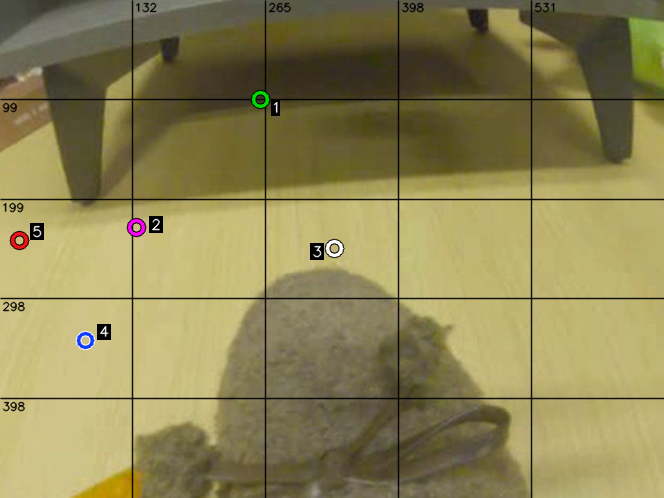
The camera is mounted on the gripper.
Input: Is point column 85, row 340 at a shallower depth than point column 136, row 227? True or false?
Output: True.
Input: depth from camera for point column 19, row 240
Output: About 283 millimeters.
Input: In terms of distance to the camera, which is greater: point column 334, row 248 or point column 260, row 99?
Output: Point column 260, row 99.
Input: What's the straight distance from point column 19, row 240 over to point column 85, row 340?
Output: About 121 millimeters.
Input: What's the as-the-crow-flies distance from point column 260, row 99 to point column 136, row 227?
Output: About 175 millimeters.
